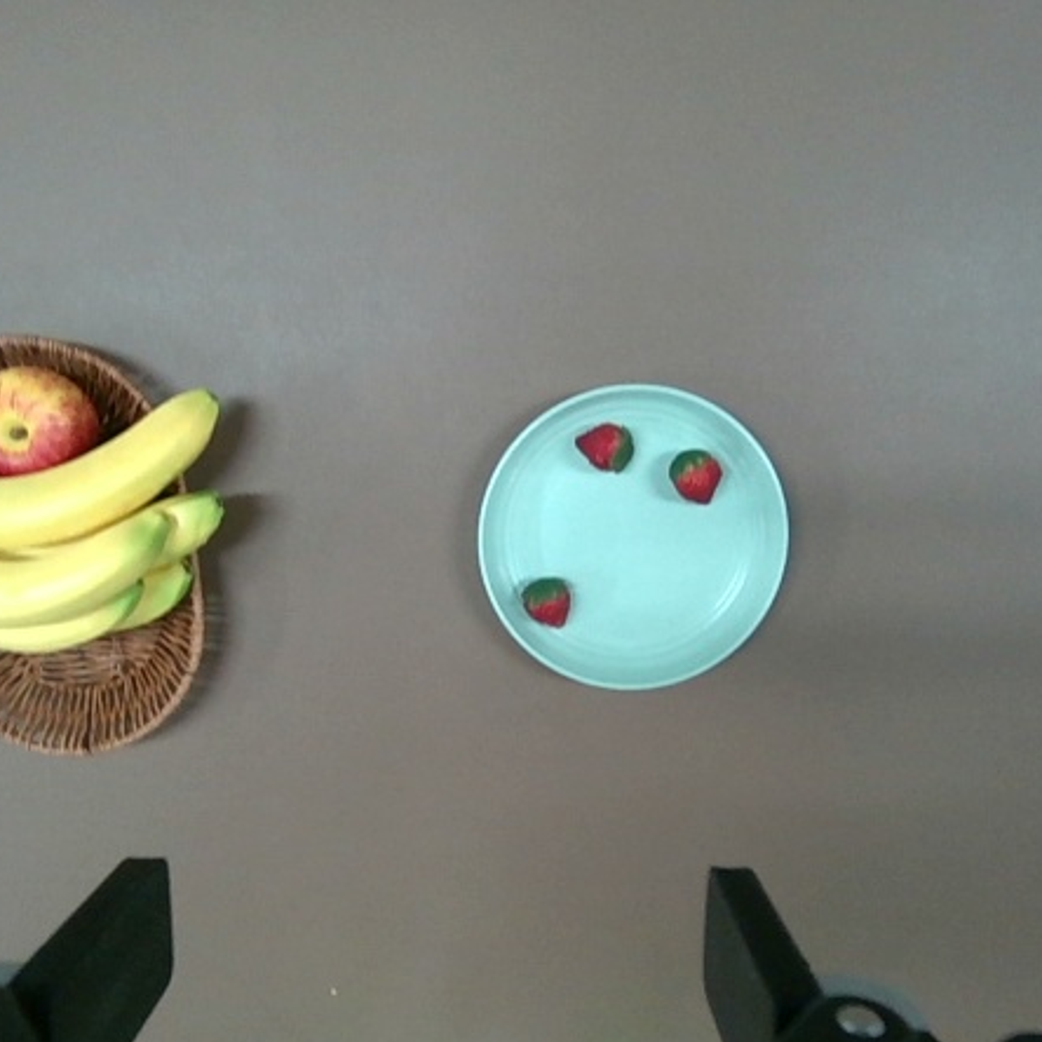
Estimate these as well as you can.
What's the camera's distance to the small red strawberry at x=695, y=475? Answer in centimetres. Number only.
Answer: 57.2
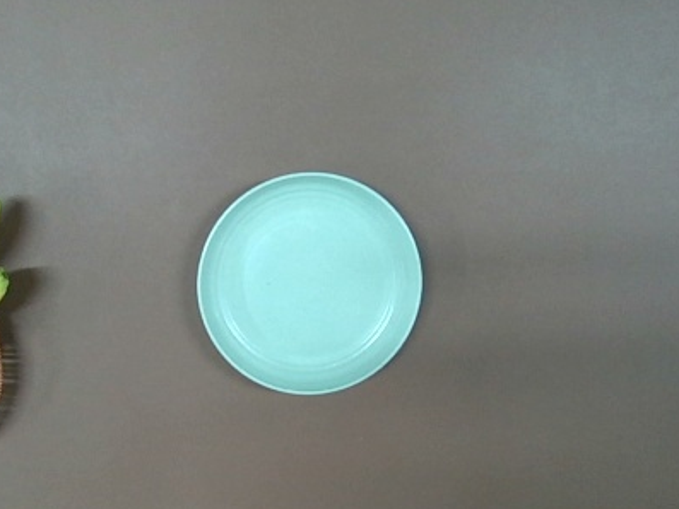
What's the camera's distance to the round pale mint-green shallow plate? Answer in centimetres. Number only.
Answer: 60.6
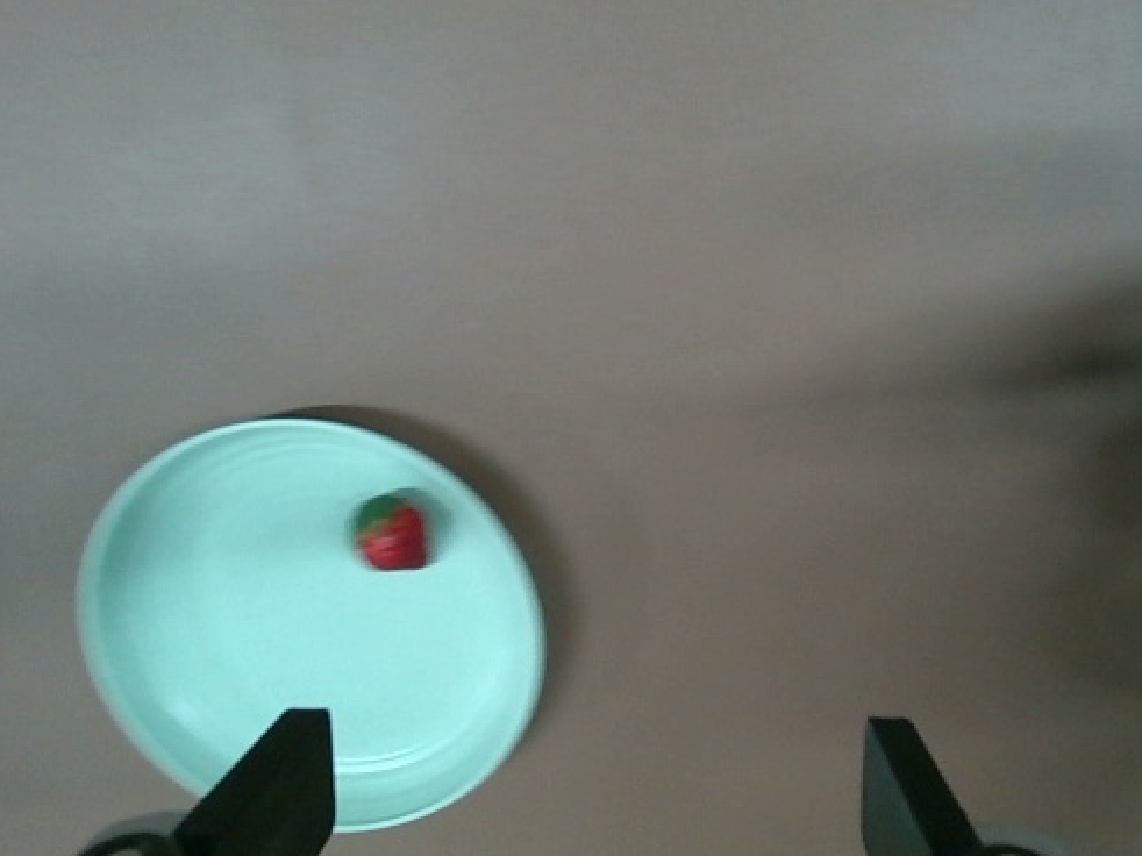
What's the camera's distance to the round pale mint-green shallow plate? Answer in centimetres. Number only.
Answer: 40.9
